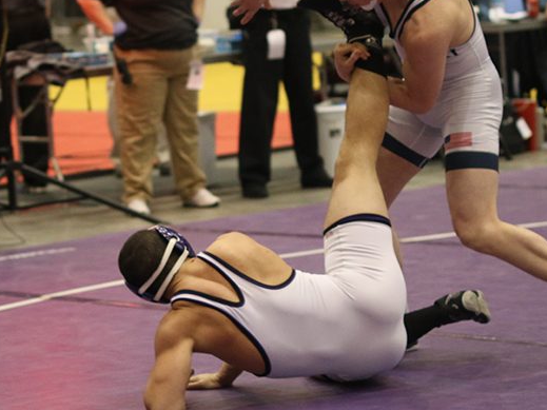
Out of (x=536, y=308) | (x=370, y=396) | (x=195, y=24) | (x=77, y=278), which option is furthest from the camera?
(x=195, y=24)

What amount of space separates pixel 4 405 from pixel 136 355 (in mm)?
773

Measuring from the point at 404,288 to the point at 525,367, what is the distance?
0.63 m

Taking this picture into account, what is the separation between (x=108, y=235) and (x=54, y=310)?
6.54 feet

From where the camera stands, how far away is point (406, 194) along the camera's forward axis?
32.6 feet

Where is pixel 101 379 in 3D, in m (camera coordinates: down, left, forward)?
(0.65, 0.64, 5.74)

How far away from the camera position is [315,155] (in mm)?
10568

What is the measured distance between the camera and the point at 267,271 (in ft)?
16.7

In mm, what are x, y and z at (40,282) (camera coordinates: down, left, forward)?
(390, 1162, 7687)

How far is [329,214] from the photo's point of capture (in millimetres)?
5279

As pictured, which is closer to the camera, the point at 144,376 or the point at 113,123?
the point at 144,376

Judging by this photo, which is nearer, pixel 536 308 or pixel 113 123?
pixel 536 308

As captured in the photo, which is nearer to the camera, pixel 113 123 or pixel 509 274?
pixel 509 274

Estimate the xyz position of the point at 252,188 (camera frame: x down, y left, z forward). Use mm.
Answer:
(-112, 140, 10271)

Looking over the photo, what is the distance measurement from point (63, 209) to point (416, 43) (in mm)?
5239

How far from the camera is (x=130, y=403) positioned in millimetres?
5370

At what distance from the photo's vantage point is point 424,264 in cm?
760

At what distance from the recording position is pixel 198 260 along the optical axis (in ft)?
16.6

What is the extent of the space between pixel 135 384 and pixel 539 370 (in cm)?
145

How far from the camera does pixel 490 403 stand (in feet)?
16.8

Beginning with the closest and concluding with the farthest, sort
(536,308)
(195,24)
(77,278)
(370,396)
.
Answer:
1. (370,396)
2. (536,308)
3. (77,278)
4. (195,24)

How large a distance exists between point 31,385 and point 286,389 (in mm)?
968

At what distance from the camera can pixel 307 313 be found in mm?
5067
